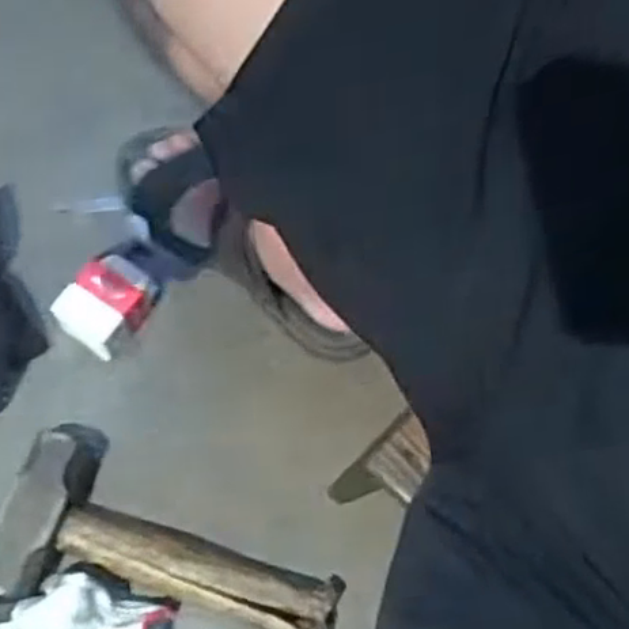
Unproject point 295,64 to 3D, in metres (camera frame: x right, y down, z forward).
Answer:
(-0.010, -0.119, 0.454)

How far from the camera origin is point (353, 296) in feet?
1.640

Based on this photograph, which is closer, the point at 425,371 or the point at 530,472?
the point at 530,472

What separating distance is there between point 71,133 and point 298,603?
48.7cm

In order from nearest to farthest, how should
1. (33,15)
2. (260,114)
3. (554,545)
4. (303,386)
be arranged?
(554,545)
(260,114)
(303,386)
(33,15)

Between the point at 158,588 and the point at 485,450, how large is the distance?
311mm

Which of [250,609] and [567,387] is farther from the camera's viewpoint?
[250,609]

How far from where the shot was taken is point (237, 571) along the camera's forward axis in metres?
0.674

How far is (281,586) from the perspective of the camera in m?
0.673

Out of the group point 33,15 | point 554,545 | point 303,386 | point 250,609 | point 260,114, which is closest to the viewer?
point 554,545

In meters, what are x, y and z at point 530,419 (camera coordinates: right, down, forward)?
(0.102, 0.050, 0.449)

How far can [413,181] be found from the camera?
1.583 feet

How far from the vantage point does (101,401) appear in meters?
0.736

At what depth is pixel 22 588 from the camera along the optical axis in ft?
2.103

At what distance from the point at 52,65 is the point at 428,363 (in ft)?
1.856

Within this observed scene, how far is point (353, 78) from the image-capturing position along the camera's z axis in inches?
18.13

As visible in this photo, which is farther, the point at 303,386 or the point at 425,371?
the point at 303,386

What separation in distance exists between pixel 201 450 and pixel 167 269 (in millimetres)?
163

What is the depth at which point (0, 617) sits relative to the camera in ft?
2.084

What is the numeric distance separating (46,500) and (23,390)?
0.372 feet

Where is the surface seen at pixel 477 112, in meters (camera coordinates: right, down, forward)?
(0.078, -0.097, 0.469)

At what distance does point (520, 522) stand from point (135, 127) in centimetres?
60.5

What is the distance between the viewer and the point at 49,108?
868 millimetres
